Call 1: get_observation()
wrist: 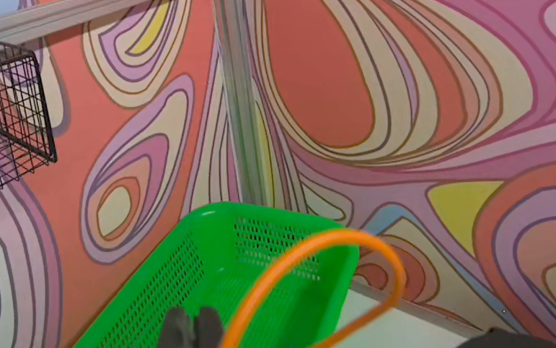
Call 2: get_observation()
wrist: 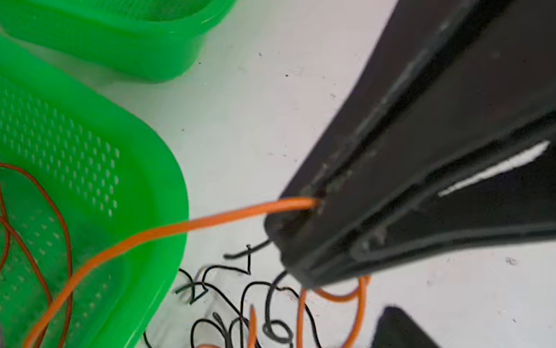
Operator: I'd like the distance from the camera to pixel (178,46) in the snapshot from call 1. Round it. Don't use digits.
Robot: Sixty-nine centimetres
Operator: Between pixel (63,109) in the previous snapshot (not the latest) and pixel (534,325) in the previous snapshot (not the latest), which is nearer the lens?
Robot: Pixel (63,109) in the previous snapshot (not the latest)
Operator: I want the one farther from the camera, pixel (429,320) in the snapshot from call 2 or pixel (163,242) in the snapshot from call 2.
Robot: Pixel (429,320) in the snapshot from call 2
